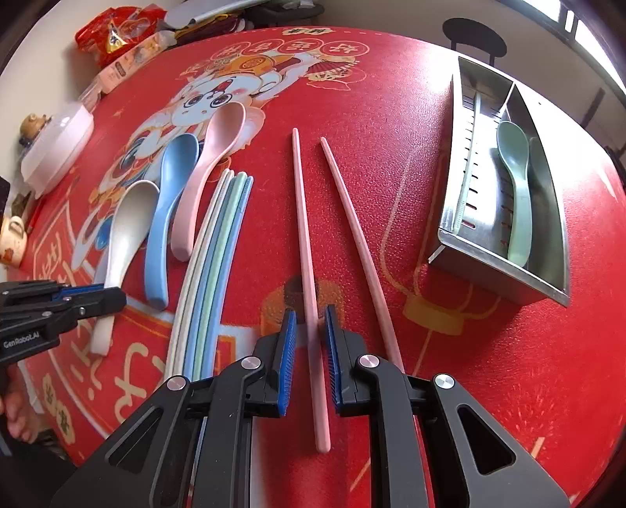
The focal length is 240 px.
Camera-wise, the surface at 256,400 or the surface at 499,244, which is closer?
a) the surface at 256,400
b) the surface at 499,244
a
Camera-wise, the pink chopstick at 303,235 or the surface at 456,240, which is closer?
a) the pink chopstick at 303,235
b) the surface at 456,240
b
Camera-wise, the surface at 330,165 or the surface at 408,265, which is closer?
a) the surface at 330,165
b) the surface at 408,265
b
